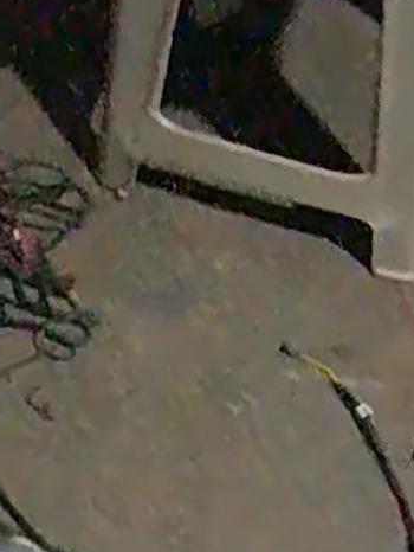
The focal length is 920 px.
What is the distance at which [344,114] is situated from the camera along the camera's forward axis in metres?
0.835

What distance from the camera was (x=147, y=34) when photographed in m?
0.849

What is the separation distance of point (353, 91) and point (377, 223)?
14.4 cm

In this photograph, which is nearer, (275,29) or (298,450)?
(275,29)

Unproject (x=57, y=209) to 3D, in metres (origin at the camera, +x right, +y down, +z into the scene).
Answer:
(-0.157, -0.069, 0.960)

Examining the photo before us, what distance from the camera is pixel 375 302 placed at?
92.5cm

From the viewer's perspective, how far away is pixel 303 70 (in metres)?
0.814

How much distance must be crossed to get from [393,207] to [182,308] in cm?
22.8

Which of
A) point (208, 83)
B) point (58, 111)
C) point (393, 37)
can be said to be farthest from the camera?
point (58, 111)

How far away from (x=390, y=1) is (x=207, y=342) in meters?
0.377

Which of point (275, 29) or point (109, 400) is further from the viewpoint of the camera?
point (109, 400)

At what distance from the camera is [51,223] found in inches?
37.72

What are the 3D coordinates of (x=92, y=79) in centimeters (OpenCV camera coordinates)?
(-11.7, -19.9, 92.5)

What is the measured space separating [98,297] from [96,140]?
0.533 ft

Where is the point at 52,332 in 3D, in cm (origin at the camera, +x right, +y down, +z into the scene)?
(-15.4, 5.6, 92.6)

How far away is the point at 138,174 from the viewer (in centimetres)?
95.1

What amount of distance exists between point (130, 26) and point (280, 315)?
12.50 inches

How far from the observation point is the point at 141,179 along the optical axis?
953 mm

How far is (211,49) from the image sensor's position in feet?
2.725

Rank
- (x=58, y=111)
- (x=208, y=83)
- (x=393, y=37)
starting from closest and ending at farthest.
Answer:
(x=393, y=37) → (x=208, y=83) → (x=58, y=111)

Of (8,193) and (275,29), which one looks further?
(8,193)

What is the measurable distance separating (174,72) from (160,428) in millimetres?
335

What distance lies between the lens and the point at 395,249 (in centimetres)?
91.4
